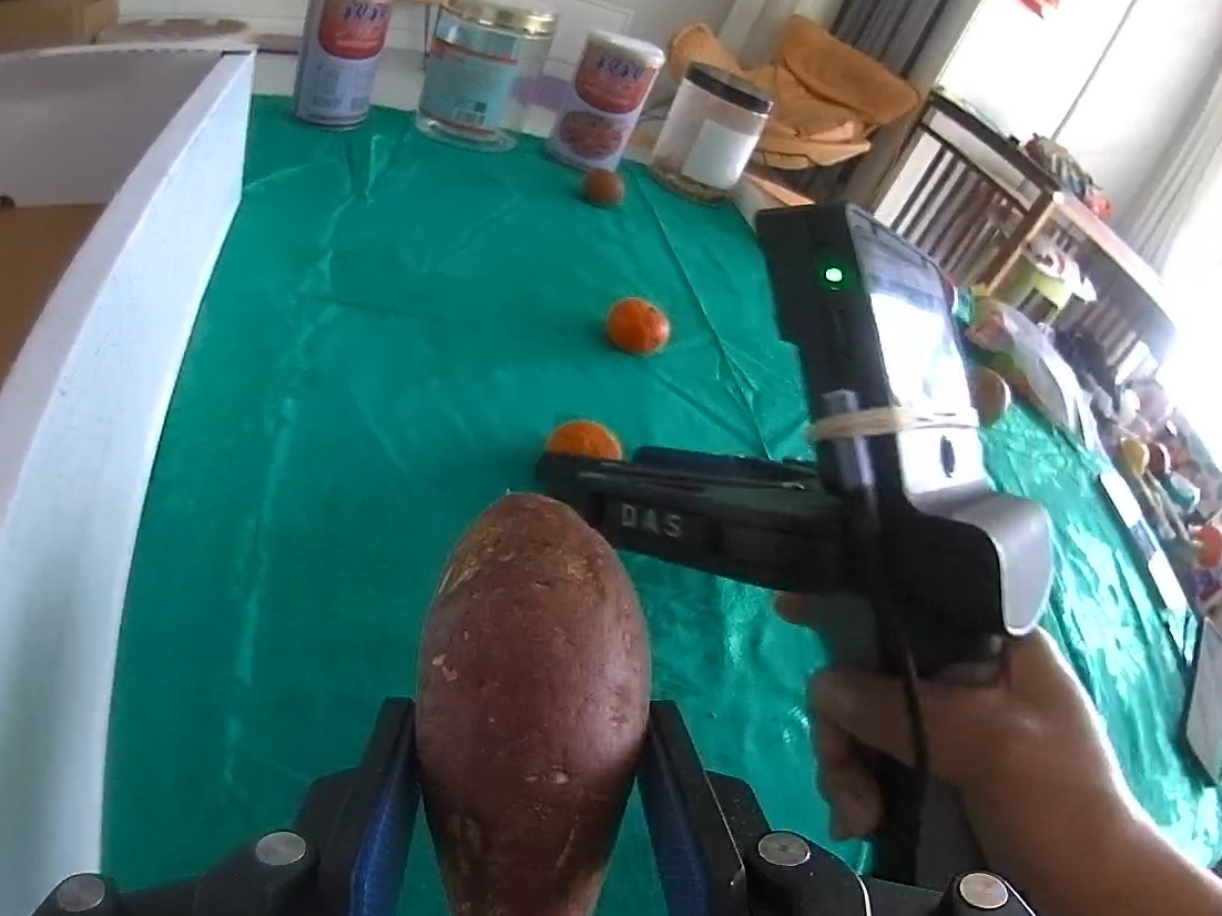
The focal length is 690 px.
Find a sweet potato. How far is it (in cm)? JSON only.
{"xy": [532, 752], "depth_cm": 9.3}
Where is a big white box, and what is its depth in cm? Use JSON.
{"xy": [70, 430], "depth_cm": 13.4}
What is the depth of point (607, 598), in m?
0.11
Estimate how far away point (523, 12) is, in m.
0.40
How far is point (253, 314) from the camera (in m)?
0.29
